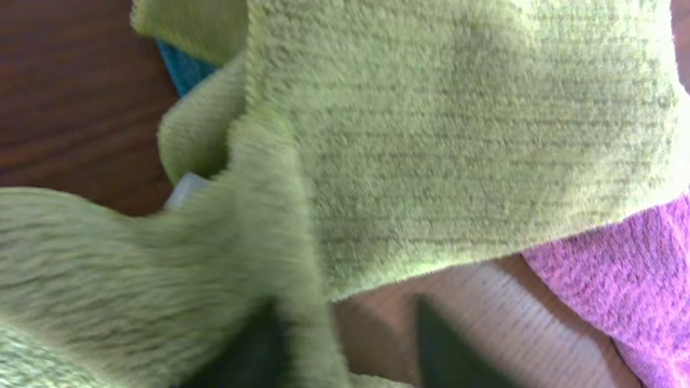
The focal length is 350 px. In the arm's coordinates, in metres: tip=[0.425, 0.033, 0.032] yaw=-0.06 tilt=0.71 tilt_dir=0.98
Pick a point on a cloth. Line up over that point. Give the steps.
Cloth: at (615, 271)
Spot straight below the gripper: (317, 310)
Offset right in the picture ~ 0.164 m
Offset up in the picture ~ 0.010 m
Picture right, in the arm's axes = (cos(yaw), sin(yaw)) = (cos(-0.06), sin(-0.06)) = (0.998, -0.060)
Picture up, in the arm's axes = (-sin(yaw), cos(yaw)) = (0.060, 0.998)
Move = offset right * picture right + offset up * picture up = 0.164 * (0.998, -0.060) + 0.010 * (0.060, 0.998) = (0.164, 0.000) m
Target = tip + move = (0.425, 0.033) + (0.164, 0.000) = (0.589, 0.033) m
Length of the move = sqrt(0.164**2 + 0.000**2) = 0.164 m
Lined up before moving (within 0.02 m)? 0.164 >= 0.02, so no
